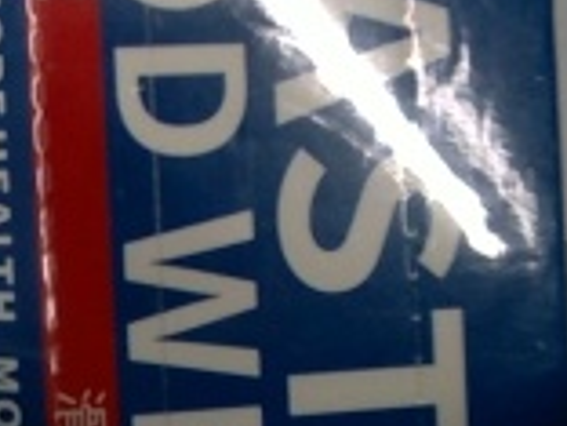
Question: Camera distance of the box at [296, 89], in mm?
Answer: 68 millimetres.

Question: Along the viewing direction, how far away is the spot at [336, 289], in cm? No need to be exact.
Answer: 7 centimetres.

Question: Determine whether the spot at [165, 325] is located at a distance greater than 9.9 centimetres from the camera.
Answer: No.

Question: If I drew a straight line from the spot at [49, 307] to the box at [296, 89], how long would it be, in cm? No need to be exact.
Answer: 3 centimetres.

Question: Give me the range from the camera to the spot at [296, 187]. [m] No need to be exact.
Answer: 0.07 metres.

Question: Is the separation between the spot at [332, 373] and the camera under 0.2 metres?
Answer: Yes.

